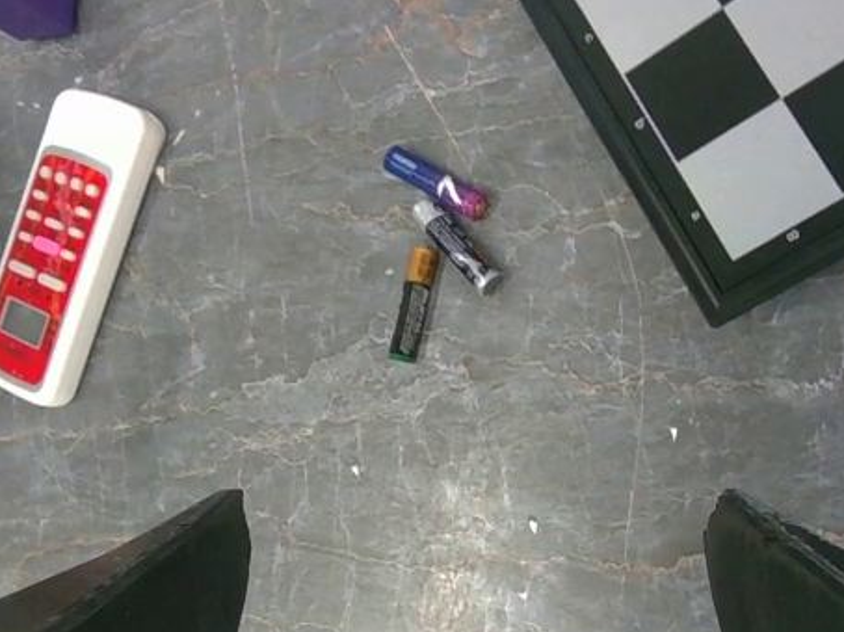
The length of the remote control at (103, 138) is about 13.2 cm.
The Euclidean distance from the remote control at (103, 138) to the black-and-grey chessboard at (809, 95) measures 27.5 cm.
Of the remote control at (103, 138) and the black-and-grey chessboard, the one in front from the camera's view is the black-and-grey chessboard.
